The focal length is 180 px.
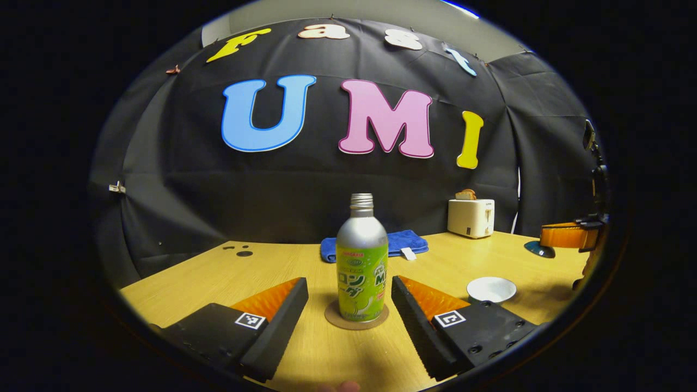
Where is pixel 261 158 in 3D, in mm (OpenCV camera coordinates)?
(-293, -152, 514)

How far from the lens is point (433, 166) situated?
618 mm

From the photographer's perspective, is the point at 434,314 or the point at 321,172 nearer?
the point at 434,314

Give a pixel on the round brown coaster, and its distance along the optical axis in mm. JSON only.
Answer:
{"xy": [356, 322], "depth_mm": 175}

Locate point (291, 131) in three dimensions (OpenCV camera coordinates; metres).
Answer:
(-0.184, -0.244, 0.496)

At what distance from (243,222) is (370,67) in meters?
0.830

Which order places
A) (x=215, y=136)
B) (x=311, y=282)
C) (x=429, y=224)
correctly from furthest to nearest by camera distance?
(x=429, y=224)
(x=215, y=136)
(x=311, y=282)

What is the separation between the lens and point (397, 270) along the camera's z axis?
1.115 feet

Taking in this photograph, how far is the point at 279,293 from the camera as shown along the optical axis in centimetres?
10.2

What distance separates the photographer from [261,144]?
1.602 feet

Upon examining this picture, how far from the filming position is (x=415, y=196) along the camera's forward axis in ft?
2.049

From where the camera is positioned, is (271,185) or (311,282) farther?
(271,185)

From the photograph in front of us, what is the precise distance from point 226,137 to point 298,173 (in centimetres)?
31.4

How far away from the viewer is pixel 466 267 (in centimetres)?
30.3

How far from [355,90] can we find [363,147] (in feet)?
0.839

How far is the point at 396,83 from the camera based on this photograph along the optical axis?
0.537m

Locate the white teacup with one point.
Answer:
[491, 289]

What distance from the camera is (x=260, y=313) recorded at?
0.071 m

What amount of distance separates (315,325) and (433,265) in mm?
303
